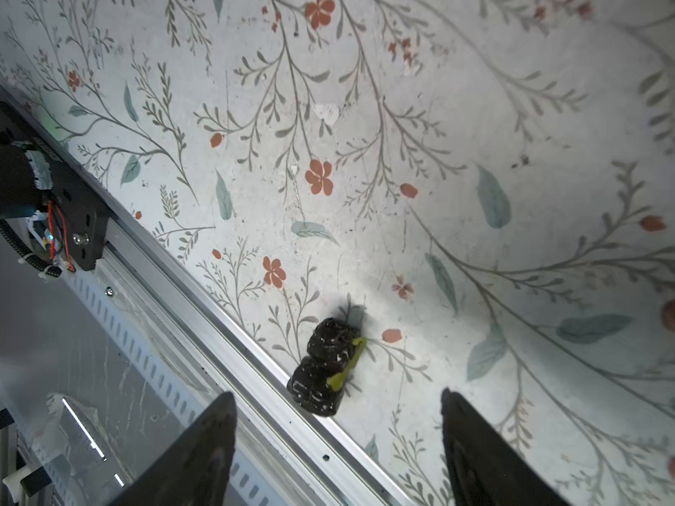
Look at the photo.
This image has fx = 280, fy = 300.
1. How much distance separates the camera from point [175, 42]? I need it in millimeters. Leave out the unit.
179
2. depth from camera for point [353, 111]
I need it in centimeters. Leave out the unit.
13.8
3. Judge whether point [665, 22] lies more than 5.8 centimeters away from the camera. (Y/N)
Y.
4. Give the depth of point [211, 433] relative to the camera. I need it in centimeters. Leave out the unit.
7.8
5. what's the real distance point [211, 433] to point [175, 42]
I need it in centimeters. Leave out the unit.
21.1
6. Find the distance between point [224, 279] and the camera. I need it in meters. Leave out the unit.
0.200
